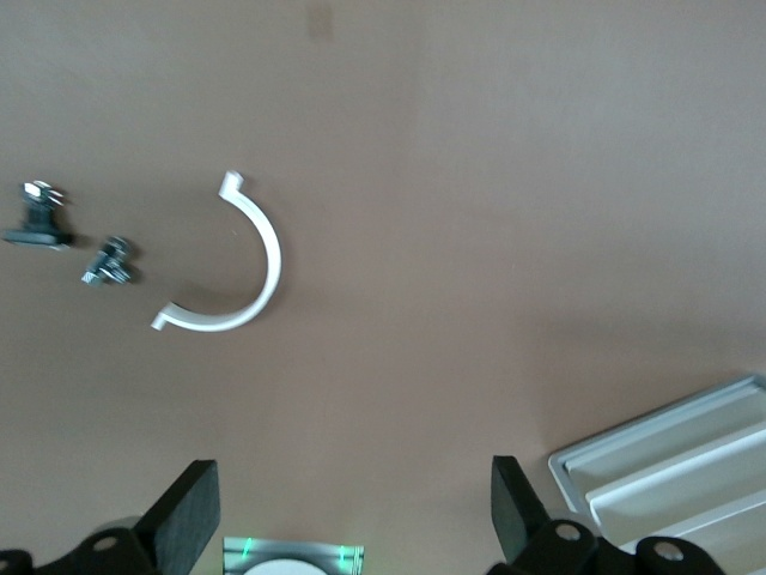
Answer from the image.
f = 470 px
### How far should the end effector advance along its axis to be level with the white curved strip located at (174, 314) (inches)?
around 13.9 in

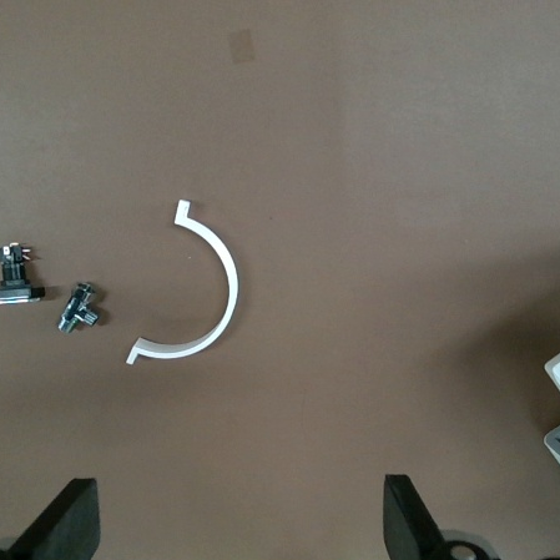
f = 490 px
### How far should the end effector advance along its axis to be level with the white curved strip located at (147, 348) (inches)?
around 15.1 in

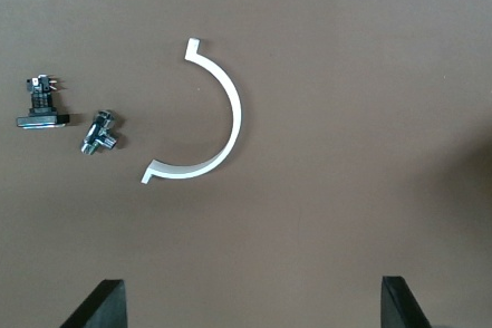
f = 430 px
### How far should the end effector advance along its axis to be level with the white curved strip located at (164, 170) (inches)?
around 15.3 in

